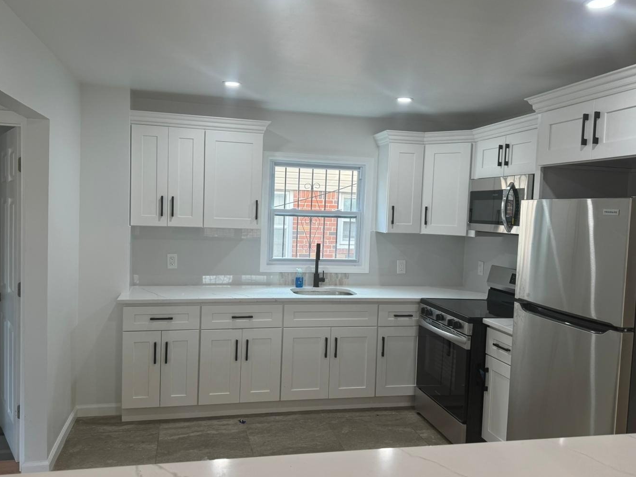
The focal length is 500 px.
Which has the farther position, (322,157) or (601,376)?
(322,157)

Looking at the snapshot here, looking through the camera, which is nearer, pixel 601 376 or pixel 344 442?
pixel 601 376

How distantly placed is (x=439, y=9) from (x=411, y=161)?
87.5 inches

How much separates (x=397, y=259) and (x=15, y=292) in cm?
308

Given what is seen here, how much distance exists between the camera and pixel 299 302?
12.6ft

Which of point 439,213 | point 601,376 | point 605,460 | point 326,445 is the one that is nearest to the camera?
point 605,460

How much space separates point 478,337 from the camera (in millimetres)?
3362

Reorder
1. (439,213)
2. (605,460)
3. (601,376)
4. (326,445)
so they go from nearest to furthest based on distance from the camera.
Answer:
(605,460), (601,376), (326,445), (439,213)

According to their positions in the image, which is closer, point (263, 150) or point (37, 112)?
point (37, 112)

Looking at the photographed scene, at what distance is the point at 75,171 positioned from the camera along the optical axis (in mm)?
3475

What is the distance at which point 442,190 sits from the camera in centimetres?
419

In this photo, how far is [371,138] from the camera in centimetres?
452

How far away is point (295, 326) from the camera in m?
3.85

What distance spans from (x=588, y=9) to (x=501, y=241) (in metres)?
2.39

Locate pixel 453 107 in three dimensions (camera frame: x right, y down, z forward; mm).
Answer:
(1094, -1058, 4044)

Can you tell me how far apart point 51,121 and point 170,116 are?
997mm

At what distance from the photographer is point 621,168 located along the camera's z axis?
3.06 m

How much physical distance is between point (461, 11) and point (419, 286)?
298 centimetres

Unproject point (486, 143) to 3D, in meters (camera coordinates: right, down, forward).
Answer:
(1.30, -0.73, 3.87)

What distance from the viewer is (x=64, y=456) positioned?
10.3 feet

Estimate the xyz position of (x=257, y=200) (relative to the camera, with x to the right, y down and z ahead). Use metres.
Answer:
(-0.49, -0.30, 4.01)

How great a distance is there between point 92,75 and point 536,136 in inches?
117

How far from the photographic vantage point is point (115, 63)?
3.00m
